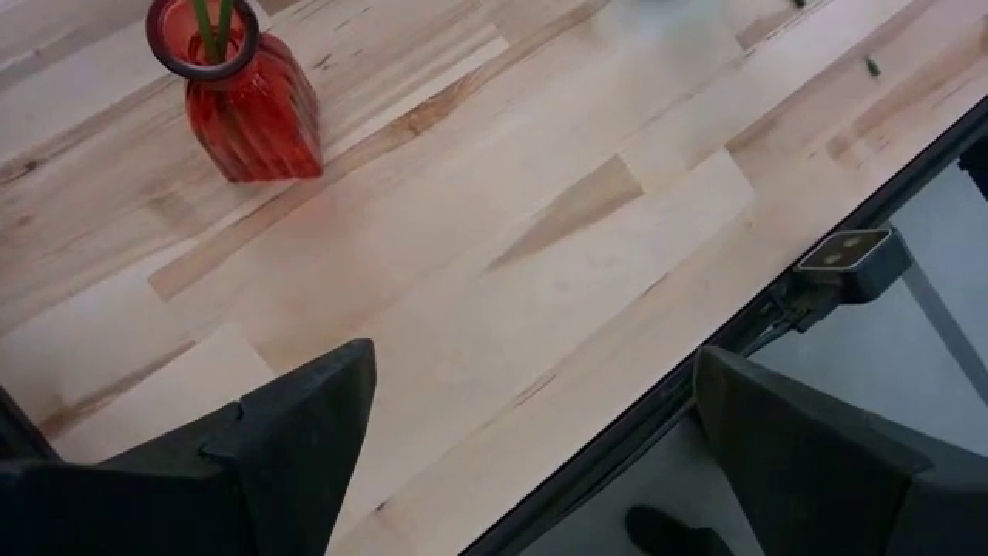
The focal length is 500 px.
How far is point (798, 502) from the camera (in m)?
0.08
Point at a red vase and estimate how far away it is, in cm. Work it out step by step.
Location: (252, 105)
Opposite edges: (187, 112), (293, 59)
Size in pixels = √((293 - 187)² + (112 - 59)²) = 119 px
Actual size ≈ 5.2 cm
Distance = focal length × actual size / size in pixels = 500 × 5.2 / 119 = 21.8 cm
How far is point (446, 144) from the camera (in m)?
0.30
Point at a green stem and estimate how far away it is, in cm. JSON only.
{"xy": [204, 33], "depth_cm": 17.6}
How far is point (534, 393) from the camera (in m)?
0.31
